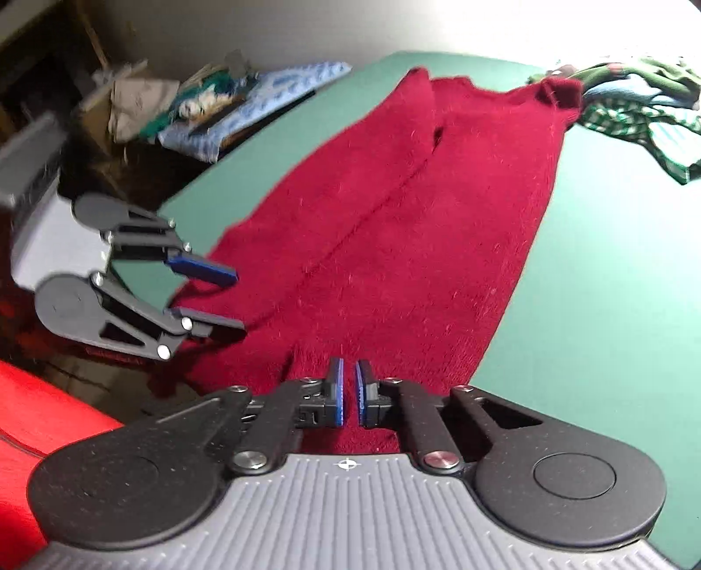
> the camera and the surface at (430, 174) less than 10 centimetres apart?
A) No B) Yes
A)
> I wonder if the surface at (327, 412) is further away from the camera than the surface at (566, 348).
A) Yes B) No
B)
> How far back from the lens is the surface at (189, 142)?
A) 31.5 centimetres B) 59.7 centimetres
B)
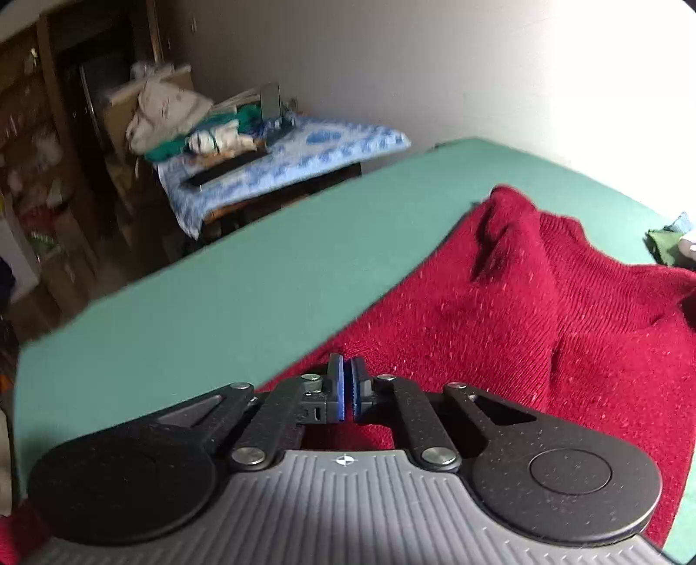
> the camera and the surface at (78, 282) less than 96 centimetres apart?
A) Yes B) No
B)
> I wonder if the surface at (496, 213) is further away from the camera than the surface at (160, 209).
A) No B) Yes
A)
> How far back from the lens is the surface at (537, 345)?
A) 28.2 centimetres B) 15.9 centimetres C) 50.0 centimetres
B)
